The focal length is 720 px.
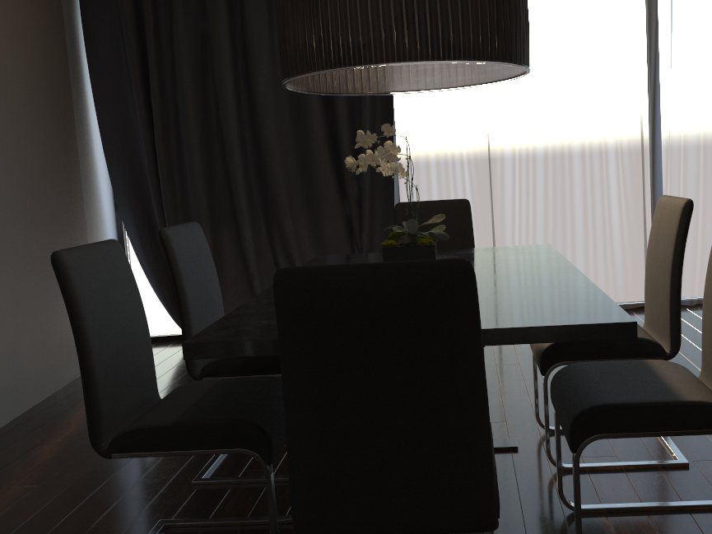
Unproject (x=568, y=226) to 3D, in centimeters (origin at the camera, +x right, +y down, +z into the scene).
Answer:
(151, -29, 505)

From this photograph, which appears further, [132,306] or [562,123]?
[562,123]

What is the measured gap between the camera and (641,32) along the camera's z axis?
4.83 m

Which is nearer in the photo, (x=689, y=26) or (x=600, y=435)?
(x=600, y=435)

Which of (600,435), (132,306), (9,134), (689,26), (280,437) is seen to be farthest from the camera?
(689,26)

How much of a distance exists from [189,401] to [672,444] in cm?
179

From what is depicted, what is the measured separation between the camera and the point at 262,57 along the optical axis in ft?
15.7

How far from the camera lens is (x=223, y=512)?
2560 mm

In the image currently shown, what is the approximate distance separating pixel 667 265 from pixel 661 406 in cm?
85

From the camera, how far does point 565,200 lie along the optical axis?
16.4 feet

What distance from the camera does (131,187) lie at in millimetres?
5042

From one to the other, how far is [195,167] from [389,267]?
374 cm

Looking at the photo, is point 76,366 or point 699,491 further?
point 76,366

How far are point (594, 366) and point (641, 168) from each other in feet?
10.6

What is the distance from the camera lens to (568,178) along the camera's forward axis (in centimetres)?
502

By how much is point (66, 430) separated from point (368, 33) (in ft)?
8.37

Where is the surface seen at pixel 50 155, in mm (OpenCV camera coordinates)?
(-1744, -642, 4342)

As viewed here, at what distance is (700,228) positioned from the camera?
5004 mm

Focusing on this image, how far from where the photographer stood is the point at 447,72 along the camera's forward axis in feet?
7.33

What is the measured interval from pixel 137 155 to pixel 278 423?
343 cm

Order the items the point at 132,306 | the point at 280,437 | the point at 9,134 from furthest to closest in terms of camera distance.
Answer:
the point at 9,134 > the point at 132,306 > the point at 280,437

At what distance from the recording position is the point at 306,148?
4.88 metres

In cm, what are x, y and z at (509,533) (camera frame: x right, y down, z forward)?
(47, 82, 221)
